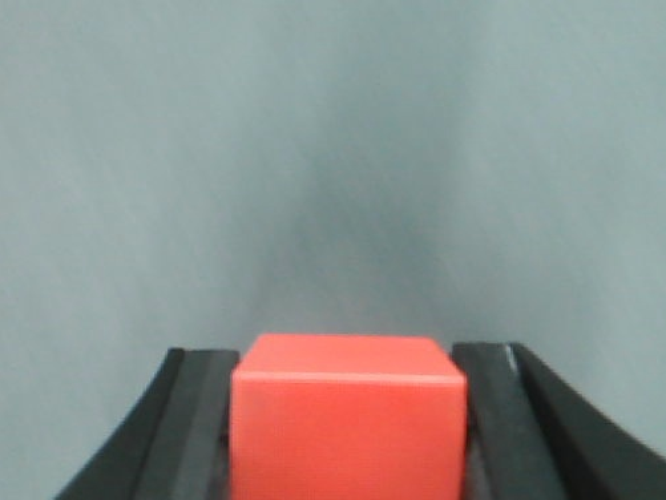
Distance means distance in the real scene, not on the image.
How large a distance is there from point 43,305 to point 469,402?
0.613 ft

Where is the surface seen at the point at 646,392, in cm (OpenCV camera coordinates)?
(12.1, 5.5, 25.7)

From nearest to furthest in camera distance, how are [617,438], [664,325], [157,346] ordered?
[617,438], [157,346], [664,325]

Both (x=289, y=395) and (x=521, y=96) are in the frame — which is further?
(x=521, y=96)

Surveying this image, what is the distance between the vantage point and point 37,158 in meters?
0.247

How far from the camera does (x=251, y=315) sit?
9.67 inches

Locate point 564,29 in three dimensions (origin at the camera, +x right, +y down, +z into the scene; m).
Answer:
(0.100, -0.095, 0.280)

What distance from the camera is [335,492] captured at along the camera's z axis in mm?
101

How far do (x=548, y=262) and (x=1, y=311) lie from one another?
0.205 meters

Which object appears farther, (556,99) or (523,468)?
(556,99)

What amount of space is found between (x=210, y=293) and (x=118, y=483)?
0.165 meters

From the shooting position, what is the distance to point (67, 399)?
0.234 m

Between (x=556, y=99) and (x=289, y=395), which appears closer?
(x=289, y=395)

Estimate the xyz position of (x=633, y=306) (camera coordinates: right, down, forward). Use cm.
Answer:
(11.9, 2.2, 26.3)

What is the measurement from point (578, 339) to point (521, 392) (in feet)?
0.569

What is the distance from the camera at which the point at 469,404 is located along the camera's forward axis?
9.8cm

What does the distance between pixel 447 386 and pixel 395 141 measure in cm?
17.8

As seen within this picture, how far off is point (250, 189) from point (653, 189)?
16.6 centimetres

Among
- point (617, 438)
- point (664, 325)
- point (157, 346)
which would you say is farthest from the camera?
point (664, 325)

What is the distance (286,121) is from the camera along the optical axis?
0.260 meters

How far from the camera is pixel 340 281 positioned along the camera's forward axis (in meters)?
0.251

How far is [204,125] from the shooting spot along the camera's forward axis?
0.256m

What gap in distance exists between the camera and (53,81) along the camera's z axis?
0.828ft
